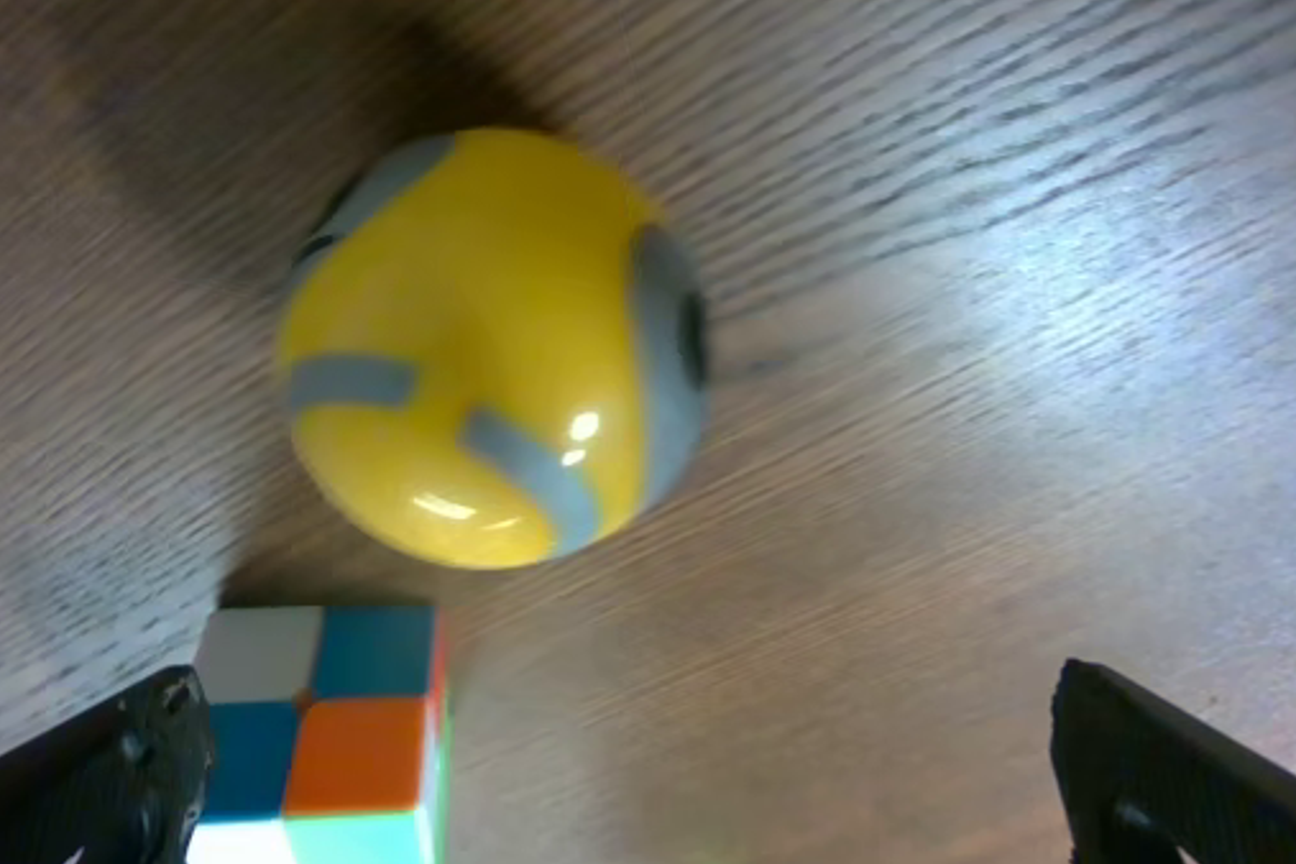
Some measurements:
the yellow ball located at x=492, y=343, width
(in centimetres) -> about 5.0 cm
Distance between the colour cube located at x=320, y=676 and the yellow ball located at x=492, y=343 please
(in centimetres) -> about 11.6 cm
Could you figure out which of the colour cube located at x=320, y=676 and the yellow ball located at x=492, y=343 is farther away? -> the colour cube
